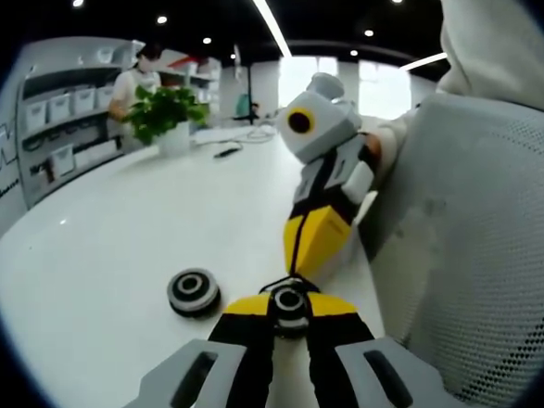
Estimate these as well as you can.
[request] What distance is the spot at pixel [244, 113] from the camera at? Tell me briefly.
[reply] Roughly 1969 mm from the viewpoint.
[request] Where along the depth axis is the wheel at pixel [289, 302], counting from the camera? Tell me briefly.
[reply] Around 123 mm.
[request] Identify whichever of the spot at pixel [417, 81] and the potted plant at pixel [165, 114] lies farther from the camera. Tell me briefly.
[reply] The spot at pixel [417, 81].
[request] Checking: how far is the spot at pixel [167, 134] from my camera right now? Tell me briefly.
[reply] 656 mm, roughly.
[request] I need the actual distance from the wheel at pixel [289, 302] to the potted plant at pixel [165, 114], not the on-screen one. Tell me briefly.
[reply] About 735 mm apart.
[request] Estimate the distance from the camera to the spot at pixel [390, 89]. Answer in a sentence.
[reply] I'd say 4006 mm.
